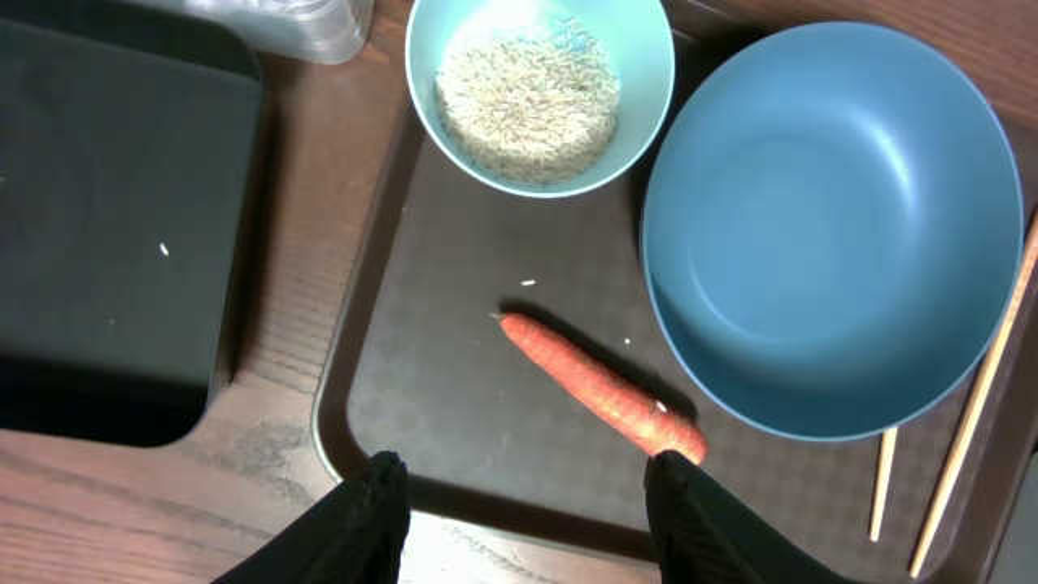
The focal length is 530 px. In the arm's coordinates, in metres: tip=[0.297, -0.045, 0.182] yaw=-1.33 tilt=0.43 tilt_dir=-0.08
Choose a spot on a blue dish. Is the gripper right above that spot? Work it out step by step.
Blue dish: pixel (834, 218)
Where the gripper would land: (469, 337)
Error right in the image: about 0.205 m
Error up in the image: about 0.068 m
Image right, in the arm's axes = (cos(yaw), sin(yaw)) = (cos(-1.33), sin(-1.33)) = (0.238, -0.971)
Image up, in the arm's axes = (-sin(yaw), cos(yaw)) = (0.971, 0.238)
Move = error right * image right + error up * image up = 0.205 * (0.238, -0.971) + 0.068 * (0.971, 0.238) = (0.115, -0.183) m
New position = tip + move = (0.297, -0.045) + (0.115, -0.183) = (0.412, -0.228) m
Length of the move = sqrt(0.115^2 + (-0.183)^2) = 0.216 m
Lined up (within 0.02 m)? 0.216 >= 0.02, so no
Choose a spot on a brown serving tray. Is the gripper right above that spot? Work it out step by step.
Brown serving tray: pixel (433, 395)
Where the gripper would land: (469, 337)
Error right in the image: about -0.019 m
Error up in the image: about -0.031 m
Image right, in the arm's axes = (cos(yaw), sin(yaw)) = (cos(-1.33), sin(-1.33)) = (0.238, -0.971)
Image up, in the arm's axes = (-sin(yaw), cos(yaw)) = (0.971, 0.238)
Move = error right * image right + error up * image up = -0.019 * (0.238, -0.971) + (-0.031) * (0.971, 0.238) = (-0.035, 0.011) m
New position = tip + move = (0.297, -0.045) + (-0.035, 0.011) = (0.262, -0.034) m
Length of the move = sqrt((-0.035)^2 + 0.011^2) = 0.037 m
Lined up (within 0.02 m)? 0.037 >= 0.02, so no
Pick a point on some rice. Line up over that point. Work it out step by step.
Rice: pixel (527, 88)
Where the gripper would land: (469, 337)
Error right in the image: about 0.026 m
Error up in the image: about 0.126 m
Image right, in the arm's axes = (cos(yaw), sin(yaw)) = (cos(-1.33), sin(-1.33)) = (0.238, -0.971)
Image up, in the arm's axes = (-sin(yaw), cos(yaw)) = (0.971, 0.238)
Move = error right * image right + error up * image up = 0.026 * (0.238, -0.971) + 0.126 * (0.971, 0.238) = (0.129, 0.005) m
New position = tip + move = (0.297, -0.045) + (0.129, 0.005) = (0.426, -0.040) m
Length of the move = sqrt(0.129^2 + 0.005^2) = 0.129 m
Lined up before the move (within 0.02 m)? 0.129 >= 0.02, so no
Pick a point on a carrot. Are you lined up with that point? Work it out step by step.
Carrot: pixel (654, 427)
Where the gripper would land: (469, 337)
Error right in the image: about 0.092 m
Error up in the image: about -0.043 m
Image right, in the arm's axes = (cos(yaw), sin(yaw)) = (cos(-1.33), sin(-1.33)) = (0.238, -0.971)
Image up, in the arm's axes = (-sin(yaw), cos(yaw)) = (0.971, 0.238)
Move = error right * image right + error up * image up = 0.092 * (0.238, -0.971) + (-0.043) * (0.971, 0.238) = (-0.020, -0.100) m
New position = tip + move = (0.297, -0.045) + (-0.020, -0.100) = (0.277, -0.145) m
Length of the move = sqrt((-0.020)^2 + (-0.100)^2) = 0.102 m
Lined up (within 0.02 m)? 0.102 >= 0.02, so no
